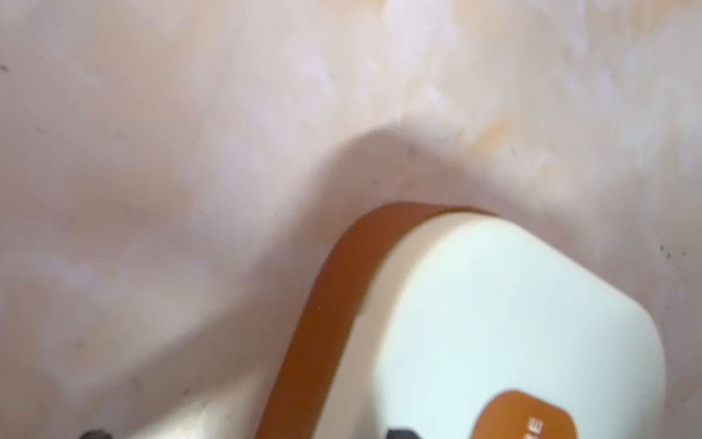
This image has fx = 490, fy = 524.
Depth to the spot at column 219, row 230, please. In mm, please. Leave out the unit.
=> 108
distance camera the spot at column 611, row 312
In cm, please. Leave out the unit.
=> 14.8
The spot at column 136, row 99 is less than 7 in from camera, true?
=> yep
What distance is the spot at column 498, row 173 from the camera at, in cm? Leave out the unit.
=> 15.7
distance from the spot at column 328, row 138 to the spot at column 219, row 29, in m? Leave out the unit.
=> 0.036
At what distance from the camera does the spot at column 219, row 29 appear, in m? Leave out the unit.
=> 0.102
